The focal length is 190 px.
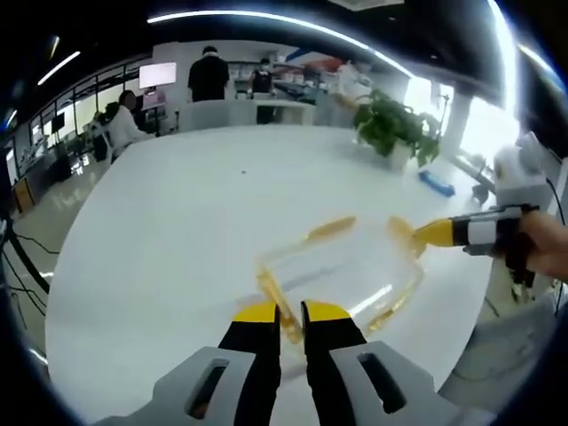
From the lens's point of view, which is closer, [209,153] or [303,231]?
[303,231]

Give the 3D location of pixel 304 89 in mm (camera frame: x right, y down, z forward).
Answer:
(325, -2663, 3377)

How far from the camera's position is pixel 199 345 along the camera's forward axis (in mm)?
150

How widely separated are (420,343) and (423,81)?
5332 mm

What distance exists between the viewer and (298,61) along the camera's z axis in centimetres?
322.1

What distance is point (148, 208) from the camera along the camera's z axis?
0.321 meters

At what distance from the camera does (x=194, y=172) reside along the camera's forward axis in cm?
45.6

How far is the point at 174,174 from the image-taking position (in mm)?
445

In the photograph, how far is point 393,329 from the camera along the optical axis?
0.179m

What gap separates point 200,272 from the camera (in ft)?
0.749

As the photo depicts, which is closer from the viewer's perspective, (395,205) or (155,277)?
(155,277)

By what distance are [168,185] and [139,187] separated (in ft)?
0.317

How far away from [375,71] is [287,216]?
5.491m

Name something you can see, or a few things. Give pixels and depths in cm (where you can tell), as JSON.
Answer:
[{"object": "yellow latch", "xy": [274, 295]}, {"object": "clear container", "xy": [342, 275]}, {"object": "white table", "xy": [177, 231], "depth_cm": 28.3}]

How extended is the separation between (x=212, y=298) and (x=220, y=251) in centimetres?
7.9

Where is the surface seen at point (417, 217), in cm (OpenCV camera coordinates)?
(32.0, 1.0, 39.3)

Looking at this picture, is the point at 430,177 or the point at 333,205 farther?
the point at 430,177

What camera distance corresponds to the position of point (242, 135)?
78.1cm
